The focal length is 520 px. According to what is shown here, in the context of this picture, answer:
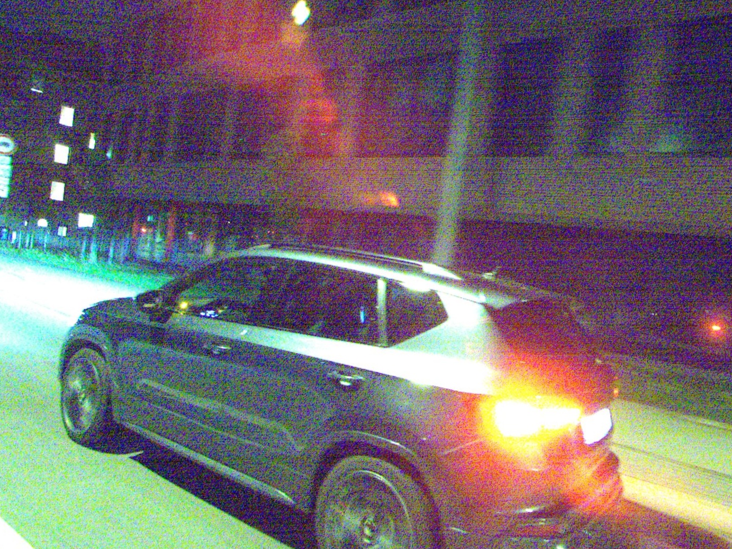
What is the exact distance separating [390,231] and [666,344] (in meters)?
10.2

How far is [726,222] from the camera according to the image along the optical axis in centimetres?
982

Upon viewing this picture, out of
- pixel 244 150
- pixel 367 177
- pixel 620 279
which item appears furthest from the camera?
pixel 244 150

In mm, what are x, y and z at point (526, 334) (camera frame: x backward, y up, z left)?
(-2226, -255, -705)

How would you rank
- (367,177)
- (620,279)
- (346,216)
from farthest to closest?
(346,216) → (367,177) → (620,279)

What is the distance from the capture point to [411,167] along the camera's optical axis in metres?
14.8

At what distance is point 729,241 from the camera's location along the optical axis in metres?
11.3

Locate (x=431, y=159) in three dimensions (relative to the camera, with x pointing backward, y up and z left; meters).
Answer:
(-14.39, 3.08, -1.85)

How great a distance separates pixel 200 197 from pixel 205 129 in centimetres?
281

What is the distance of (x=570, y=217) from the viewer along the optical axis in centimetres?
1179

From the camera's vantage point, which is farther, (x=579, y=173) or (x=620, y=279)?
(x=620, y=279)

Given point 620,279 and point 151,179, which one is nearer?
point 620,279

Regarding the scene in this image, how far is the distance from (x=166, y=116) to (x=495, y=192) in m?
18.0

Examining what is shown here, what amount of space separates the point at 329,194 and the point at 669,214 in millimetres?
9990

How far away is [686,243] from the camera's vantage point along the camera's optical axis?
11.8 meters

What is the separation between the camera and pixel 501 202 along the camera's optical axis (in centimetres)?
1294

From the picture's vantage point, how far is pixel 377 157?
618 inches

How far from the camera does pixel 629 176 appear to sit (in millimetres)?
11036

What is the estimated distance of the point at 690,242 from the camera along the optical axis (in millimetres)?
11745

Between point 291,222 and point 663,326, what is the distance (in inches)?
399

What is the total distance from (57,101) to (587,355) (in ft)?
158

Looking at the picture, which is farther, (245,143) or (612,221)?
(245,143)

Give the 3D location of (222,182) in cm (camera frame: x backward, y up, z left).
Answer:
(-2101, 345, 553)
